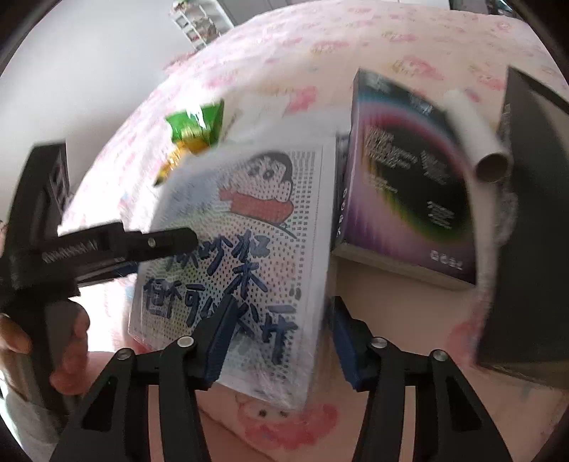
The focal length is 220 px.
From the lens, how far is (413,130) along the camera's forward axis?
0.423 ft

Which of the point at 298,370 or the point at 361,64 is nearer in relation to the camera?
the point at 298,370

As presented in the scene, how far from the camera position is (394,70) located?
0.689ft

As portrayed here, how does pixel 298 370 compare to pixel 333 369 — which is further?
pixel 333 369

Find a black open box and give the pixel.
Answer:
(533, 227)

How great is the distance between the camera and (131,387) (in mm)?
49

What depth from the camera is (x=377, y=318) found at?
12.7 cm

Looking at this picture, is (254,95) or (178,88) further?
(178,88)

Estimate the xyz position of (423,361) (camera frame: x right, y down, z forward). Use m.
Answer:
(0.056, 0.047, 0.064)

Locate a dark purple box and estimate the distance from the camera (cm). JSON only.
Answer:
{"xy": [409, 185], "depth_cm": 11.4}

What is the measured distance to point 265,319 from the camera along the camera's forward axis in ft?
0.381

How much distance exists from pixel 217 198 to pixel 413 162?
0.465ft

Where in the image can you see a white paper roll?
(477, 139)

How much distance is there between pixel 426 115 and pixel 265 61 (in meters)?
0.368

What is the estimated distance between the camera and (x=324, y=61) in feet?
0.893

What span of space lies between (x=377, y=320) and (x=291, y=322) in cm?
6.0

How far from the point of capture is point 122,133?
580 millimetres

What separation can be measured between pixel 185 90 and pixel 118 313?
530mm

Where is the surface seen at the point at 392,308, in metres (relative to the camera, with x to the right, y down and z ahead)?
(0.072, 0.042, 0.125)

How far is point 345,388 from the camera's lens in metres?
0.116
